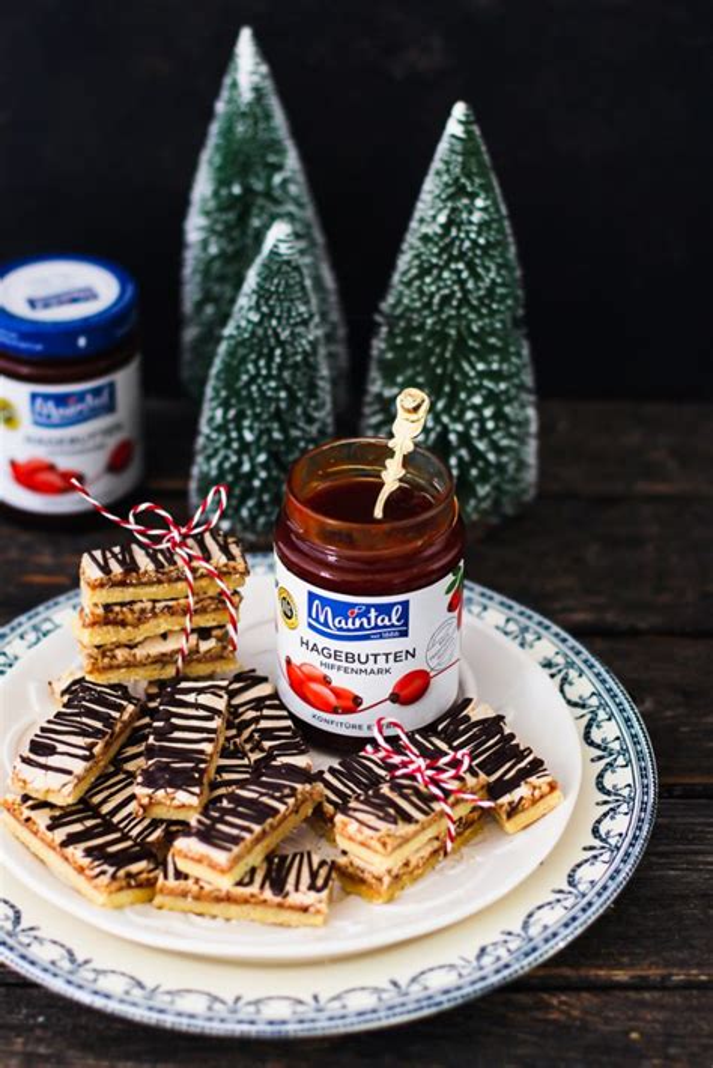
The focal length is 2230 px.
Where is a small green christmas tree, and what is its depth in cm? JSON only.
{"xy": [461, 330], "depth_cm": 98.6}
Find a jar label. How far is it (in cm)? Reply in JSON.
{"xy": [367, 653], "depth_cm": 83.0}
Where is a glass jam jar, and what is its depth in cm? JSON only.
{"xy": [366, 591], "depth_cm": 81.9}
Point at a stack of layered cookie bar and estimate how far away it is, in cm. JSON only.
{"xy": [412, 813], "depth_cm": 79.3}
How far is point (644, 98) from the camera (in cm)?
104.8
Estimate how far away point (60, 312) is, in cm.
98.6
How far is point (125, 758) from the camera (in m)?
0.842
